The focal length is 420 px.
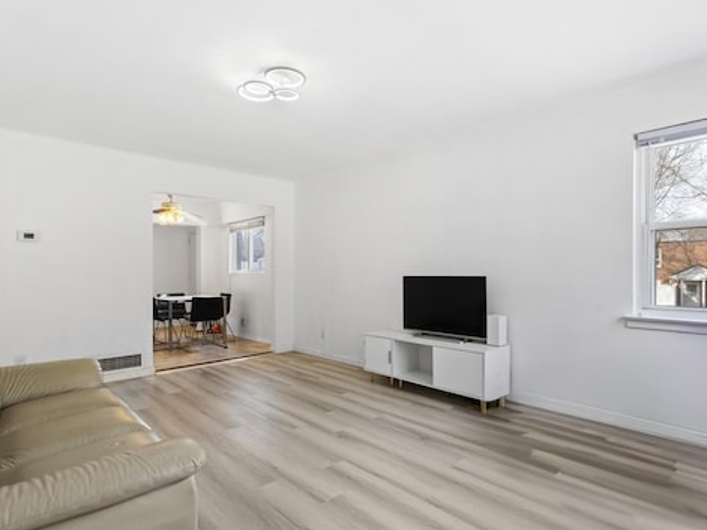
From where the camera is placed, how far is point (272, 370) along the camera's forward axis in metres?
5.04

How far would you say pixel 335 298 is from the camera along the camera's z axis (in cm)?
559

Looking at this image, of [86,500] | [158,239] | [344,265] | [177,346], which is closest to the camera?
[86,500]

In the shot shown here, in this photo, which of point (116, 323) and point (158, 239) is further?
point (158, 239)

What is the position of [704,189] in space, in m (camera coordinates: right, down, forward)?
(2.45, -0.52, 2.80)

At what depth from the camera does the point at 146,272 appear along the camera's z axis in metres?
4.95

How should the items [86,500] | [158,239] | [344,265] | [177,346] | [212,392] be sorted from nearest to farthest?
[86,500], [212,392], [344,265], [177,346], [158,239]

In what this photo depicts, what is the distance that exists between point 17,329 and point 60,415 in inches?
104

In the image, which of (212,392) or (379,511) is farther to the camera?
(212,392)

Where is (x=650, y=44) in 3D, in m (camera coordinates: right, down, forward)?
(1.83, -1.35, 2.51)

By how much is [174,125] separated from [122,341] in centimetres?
249

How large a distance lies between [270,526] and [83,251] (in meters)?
3.87

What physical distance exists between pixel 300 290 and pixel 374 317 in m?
1.57

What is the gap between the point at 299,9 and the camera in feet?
7.32

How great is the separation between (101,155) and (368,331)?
3.58m

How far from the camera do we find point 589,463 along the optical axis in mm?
2462

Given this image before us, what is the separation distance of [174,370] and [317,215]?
8.80 feet

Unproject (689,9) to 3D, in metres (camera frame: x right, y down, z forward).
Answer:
(1.80, -1.36, 2.17)

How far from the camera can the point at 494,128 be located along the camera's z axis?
150 inches

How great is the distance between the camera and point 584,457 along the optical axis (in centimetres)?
254

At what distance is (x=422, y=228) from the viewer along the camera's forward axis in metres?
4.46

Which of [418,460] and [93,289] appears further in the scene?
[93,289]

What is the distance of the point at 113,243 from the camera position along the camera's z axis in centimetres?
475
